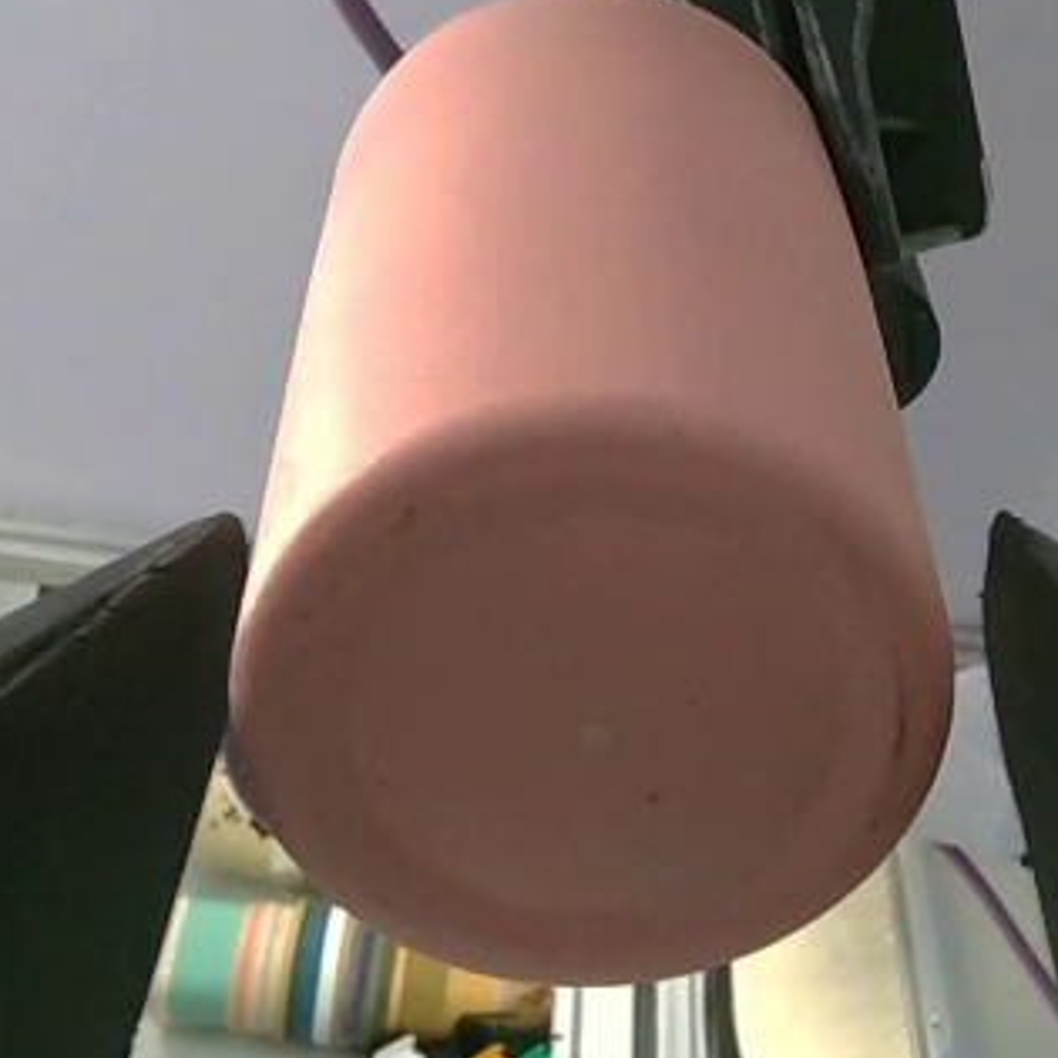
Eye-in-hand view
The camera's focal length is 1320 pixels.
What's the camera's distance to the pink faceted mug? Round it.
Answer: About 11 cm.
the pink faceted mug how wide
Round it.
Answer: Probably around 6 cm.
